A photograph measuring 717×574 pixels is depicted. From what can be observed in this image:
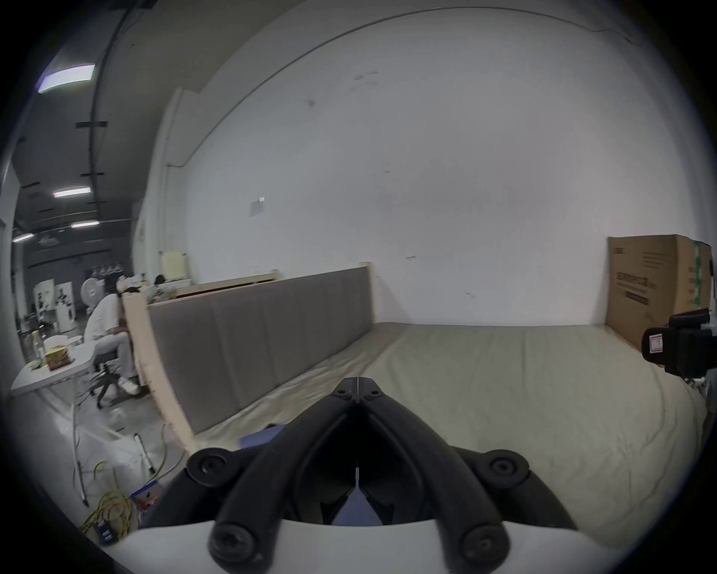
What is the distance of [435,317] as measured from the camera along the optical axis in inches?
46.90

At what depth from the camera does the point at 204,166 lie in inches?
88.81

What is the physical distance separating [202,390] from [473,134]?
162.1cm

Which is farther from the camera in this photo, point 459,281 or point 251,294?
point 459,281

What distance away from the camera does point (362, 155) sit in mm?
1228

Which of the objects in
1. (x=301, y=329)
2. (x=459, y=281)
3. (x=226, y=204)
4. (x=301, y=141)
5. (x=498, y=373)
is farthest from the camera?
(x=226, y=204)

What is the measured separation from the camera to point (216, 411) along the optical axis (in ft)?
1.396

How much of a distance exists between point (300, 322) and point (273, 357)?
167mm

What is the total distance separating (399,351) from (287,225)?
4.290ft

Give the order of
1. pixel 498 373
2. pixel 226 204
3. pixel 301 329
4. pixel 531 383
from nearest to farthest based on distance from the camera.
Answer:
pixel 531 383, pixel 498 373, pixel 301 329, pixel 226 204

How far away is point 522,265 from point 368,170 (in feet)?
3.552

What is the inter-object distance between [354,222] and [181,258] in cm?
334.6

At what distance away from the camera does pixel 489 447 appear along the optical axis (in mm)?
305

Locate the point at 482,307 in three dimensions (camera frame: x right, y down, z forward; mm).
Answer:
(689, 108, 1052)

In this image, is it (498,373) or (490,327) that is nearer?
(498,373)

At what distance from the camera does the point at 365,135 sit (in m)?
1.189

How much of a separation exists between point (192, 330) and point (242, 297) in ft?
0.574

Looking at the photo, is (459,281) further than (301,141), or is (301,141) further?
(301,141)

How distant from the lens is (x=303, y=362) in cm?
74.3

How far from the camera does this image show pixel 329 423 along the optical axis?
69mm

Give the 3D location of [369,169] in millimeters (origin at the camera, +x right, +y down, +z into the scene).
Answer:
(70, -759, 1225)

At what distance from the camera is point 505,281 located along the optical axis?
3.193 ft

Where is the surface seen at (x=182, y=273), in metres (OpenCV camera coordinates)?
(-2.984, -0.248, 2.789)
